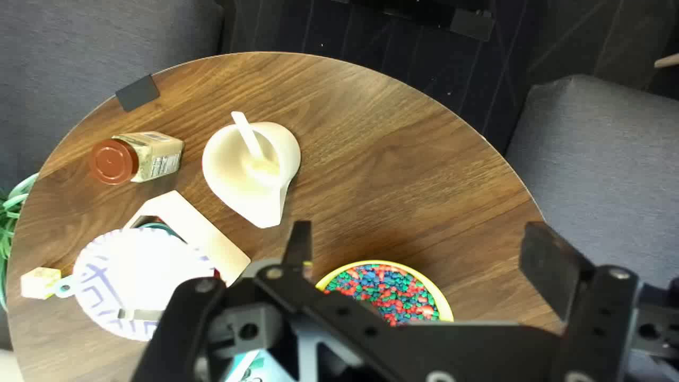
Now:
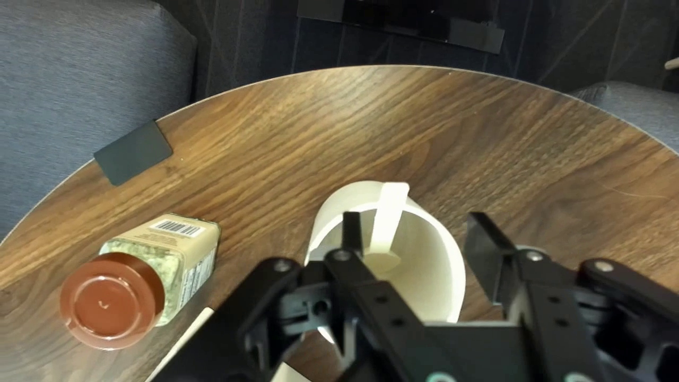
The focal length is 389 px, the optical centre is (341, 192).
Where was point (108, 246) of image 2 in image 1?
[115, 136]
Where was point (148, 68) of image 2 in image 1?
[177, 33]
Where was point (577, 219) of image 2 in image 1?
[400, 159]
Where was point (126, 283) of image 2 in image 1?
[121, 153]
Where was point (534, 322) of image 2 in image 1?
on the gripper
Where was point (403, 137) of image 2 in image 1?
[294, 97]
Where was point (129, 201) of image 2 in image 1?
[134, 122]
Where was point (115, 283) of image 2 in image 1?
[115, 152]
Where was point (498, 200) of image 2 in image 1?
[351, 142]
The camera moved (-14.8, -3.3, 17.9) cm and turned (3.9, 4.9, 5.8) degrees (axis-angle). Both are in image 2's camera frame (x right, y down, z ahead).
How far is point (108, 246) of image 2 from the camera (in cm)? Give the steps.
Same point in image 1: (115, 136)
Lens distortion: small
Without the rotation = (115, 136) rotated by (-3.9, -4.9, -5.8) degrees = (66, 186)
Shift in y = 186 - 246 = -60 px
Pixels from centre = 186 - 192 = -6 px
Depth = (focal length * move down - pixels from centre * move ahead) / shift = (389 * (-3.3) - (-6) * 17.9) / (-60) = (-1283.7 - (-107.4)) / (-60) = -1176.3 / (-60) = 19.6 cm
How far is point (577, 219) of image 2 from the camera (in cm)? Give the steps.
Same point in image 1: (400, 159)
Lens distortion: small
Without the rotation = (400, 159) rotated by (-3.9, -4.9, -5.8) degrees = (364, 182)
Shift in x = 364 - 577 = -213 px
Pixels from centre = 364 - 341 = 23 px
Depth = (focal length * move right - pixels from centre * move ahead) / shift = (389 * (-14.8) - 23 * 17.9) / (-213) = (-5757.2 - 411.7) / (-213) = -6168.9 / (-213) = 29.0 cm
